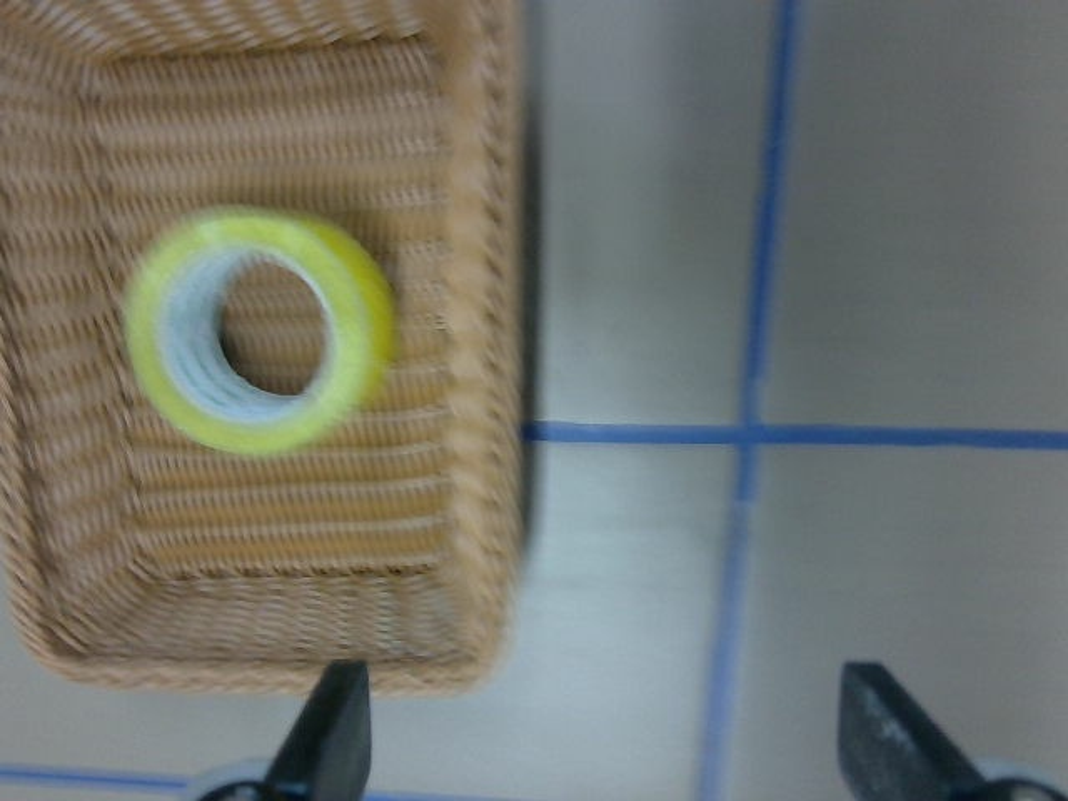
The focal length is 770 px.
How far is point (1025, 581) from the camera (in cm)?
39.4
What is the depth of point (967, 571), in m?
0.40
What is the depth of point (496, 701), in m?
0.43
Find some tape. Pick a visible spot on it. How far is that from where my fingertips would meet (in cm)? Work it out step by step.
Where the fingertips would meet: pixel (598, 681), depth ≈ 16.0 cm
Tape: pixel (176, 296), depth ≈ 34.5 cm
Ahead = object depth − fingertip depth = 34.5 − 16.0 = 18.5 cm
Right of the fingertips ≈ -17.4 cm
Down from the fingertips ≈ -10.5 cm
Total distance = √(ahead² + right² + down²) = √(18.5² + (-17.4)² + (-10.5)²) = 27.5 cm
